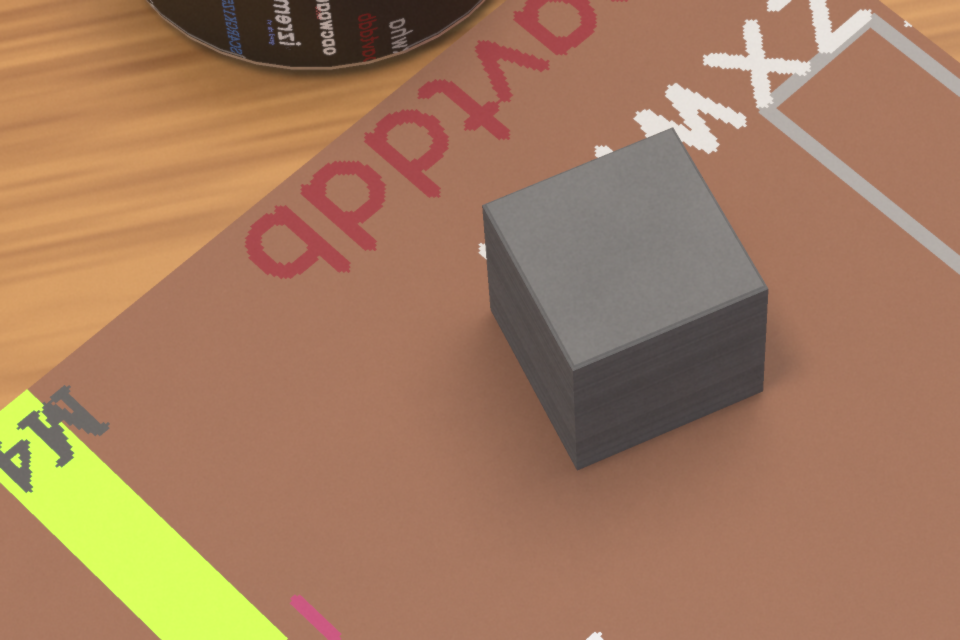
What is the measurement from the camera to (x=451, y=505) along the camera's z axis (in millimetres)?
643

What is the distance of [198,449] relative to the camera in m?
0.65

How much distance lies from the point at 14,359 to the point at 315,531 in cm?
6.9

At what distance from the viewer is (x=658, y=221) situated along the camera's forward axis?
0.63 metres

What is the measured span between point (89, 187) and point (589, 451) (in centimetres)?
11.5

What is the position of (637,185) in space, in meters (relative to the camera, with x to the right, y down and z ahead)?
(0.028, -0.024, 0.632)

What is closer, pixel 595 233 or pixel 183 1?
pixel 595 233

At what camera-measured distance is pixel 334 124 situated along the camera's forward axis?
687 millimetres

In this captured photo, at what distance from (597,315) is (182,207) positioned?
0.330 feet

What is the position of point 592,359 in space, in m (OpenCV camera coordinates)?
(0.020, 0.007, 0.614)

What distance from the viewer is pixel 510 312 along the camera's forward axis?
64.6cm

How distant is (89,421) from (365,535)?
2.25 inches

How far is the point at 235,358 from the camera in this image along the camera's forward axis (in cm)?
66.1

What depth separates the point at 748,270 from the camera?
62.2 centimetres

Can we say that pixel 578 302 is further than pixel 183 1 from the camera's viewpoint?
No

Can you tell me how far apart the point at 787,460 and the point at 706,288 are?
4.3 centimetres

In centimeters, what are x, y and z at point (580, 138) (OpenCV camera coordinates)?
(1.9, -3.5, 68.3)

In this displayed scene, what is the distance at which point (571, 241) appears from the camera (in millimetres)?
626

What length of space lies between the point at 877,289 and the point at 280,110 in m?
0.12

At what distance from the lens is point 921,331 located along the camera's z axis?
65.8 cm

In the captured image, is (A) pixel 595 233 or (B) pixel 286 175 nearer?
(A) pixel 595 233
